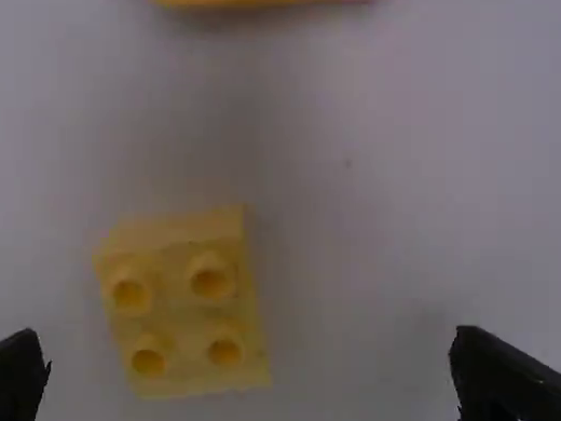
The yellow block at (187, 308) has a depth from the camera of 8.8 centimeters.
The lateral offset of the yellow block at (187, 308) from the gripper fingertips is 1.3 centimeters left.
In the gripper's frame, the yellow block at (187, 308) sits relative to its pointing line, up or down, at 1.4 centimeters up.
